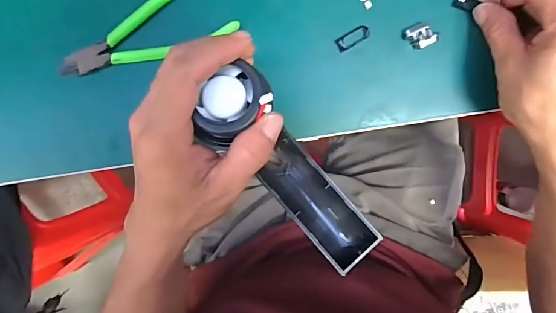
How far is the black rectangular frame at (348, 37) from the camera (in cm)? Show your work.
Opposite edges: (337, 47), (369, 28)
True size ≈ 3.1 cm
Apparent size = √((369 - 337)² + (47 - 28)²) = 37 px
Focal length ≈ 370 px
Distance = focal length × true size / apparent size = 370 × 3.1 / 37 = 31.0 cm
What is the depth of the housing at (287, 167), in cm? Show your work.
Opposite edges: (204, 82), (372, 249)
True size ≈ 15.6 cm
Apparent size = √((372 - 204)² + (249 - 82)²) = 237 px
Distance = focal length × true size / apparent size = 370 × 15.6 / 237 = 24.4 cm
